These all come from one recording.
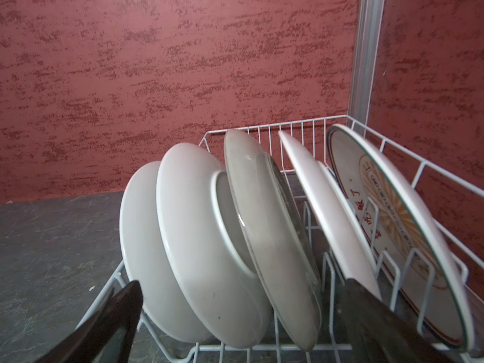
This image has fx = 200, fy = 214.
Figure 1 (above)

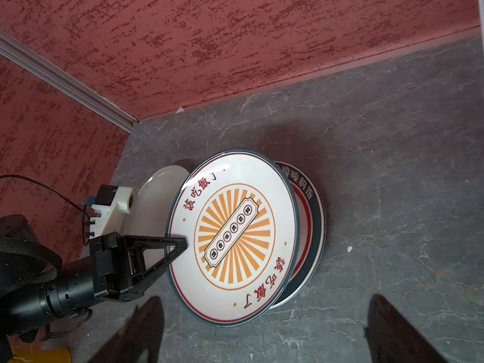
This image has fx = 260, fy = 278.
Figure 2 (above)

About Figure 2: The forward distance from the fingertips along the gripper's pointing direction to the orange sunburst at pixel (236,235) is 20.1 cm.
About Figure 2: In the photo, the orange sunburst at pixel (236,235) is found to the left of the gripper.
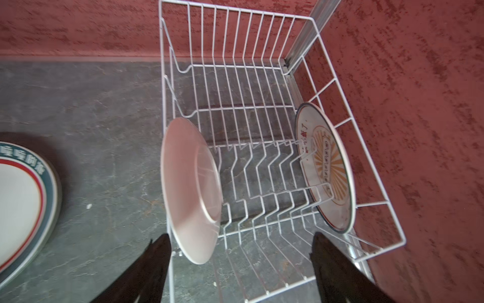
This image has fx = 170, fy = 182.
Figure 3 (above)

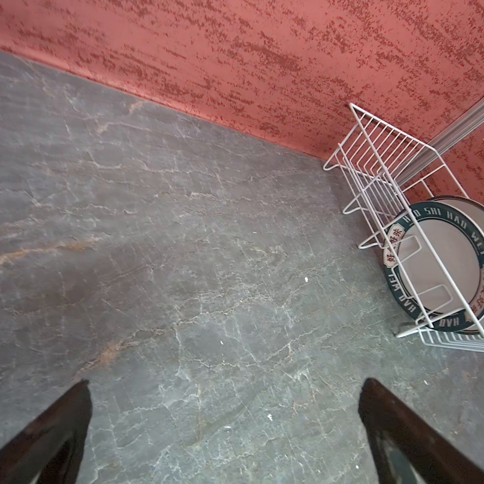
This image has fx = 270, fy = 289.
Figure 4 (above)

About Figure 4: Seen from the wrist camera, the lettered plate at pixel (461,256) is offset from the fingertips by 32.4 cm right.
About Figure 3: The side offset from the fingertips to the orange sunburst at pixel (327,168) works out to 15.2 cm right.
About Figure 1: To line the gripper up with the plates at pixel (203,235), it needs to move 2.4 cm left.
